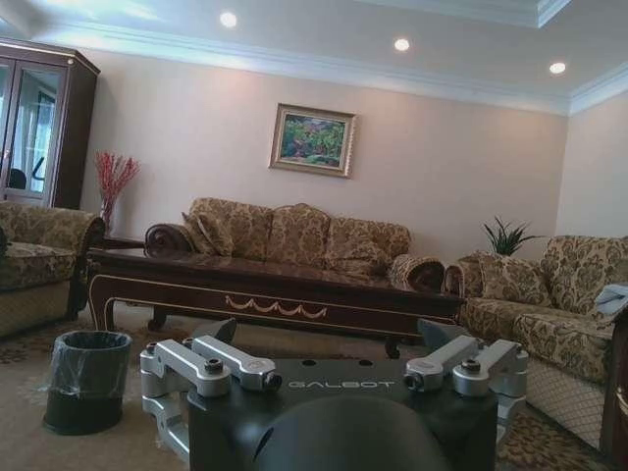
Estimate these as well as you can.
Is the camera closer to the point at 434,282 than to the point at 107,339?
no

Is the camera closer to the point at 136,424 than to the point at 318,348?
yes

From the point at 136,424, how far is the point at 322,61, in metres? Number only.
3.57

